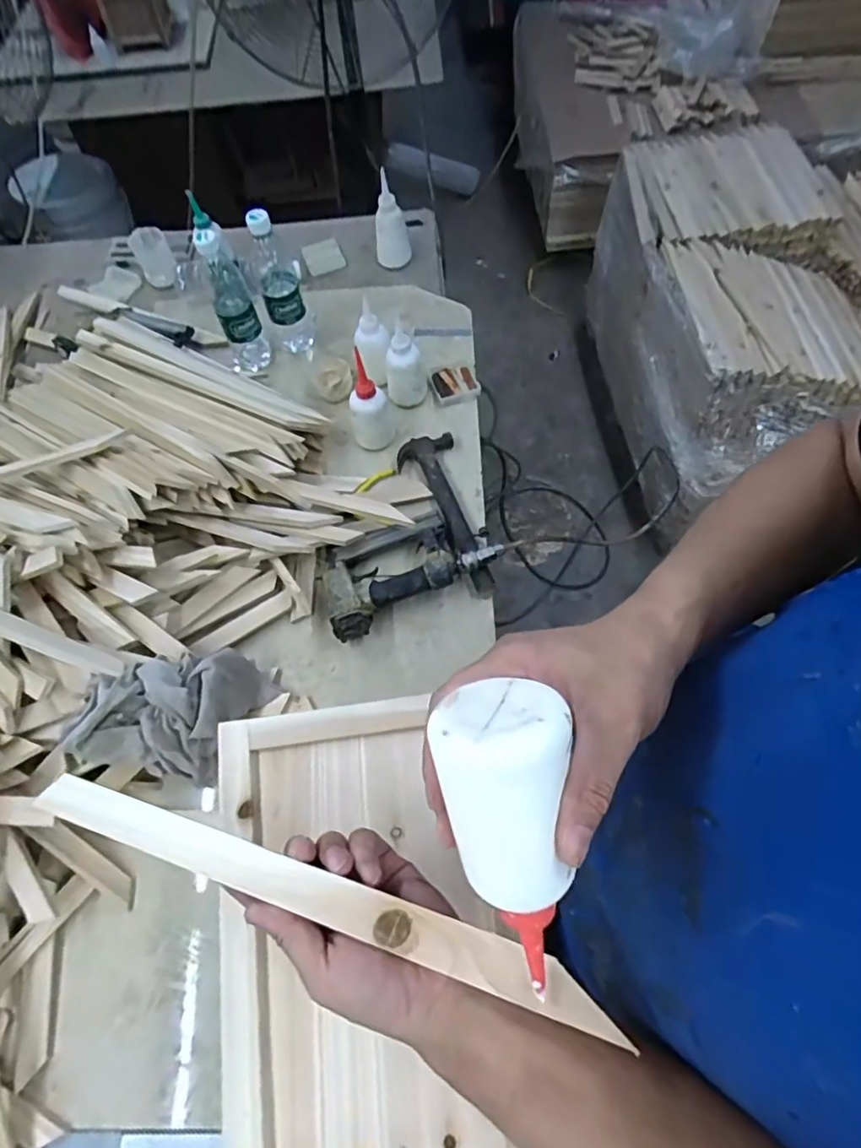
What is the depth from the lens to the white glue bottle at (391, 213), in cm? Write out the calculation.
Edge pixels: (382, 166), (393, 270)
Actual span parallel to the image plane ~ 19.2 cm
Span in the image = sqrt((393 - 382)**2 + (270 - 166)**2) = 105 px
Focal length ~ 570 px
Distance = focal length * actual span / span in the image = 570 * 19.2 / 105 = 104.2 cm
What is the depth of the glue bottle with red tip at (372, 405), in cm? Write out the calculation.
Edge pixels: (355, 346), (376, 451)
Actual span parallel to the image plane ~ 16.2 cm
Span in the image = sqrt((376 - 355)**2 + (451 - 346)**2) = 107 px
Distance = focal length * actual span / span in the image = 570 * 16.2 / 107 = 86.3 cm
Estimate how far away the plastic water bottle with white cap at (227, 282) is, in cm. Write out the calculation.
Edge pixels: (190, 191), (254, 375)
Actual span parallel to the image plane ~ 30.8 cm
Span in the image = sqrt((254 - 190)**2 + (375 - 191)**2) = 195 px
Distance = focal length * actual span / span in the image = 570 * 30.8 / 195 = 90.0 cm
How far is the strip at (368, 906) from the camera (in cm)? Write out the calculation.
Edge pixels: (49, 784), (600, 1009)
Actual span parallel to the image plane ~ 37.2 cm
Span in the image = sqrt((600 - 49)**2 + (1009 - 784)**2) = 595 px
Distance = focal length * actual span / span in the image = 570 * 37.2 / 595 = 35.6 cm
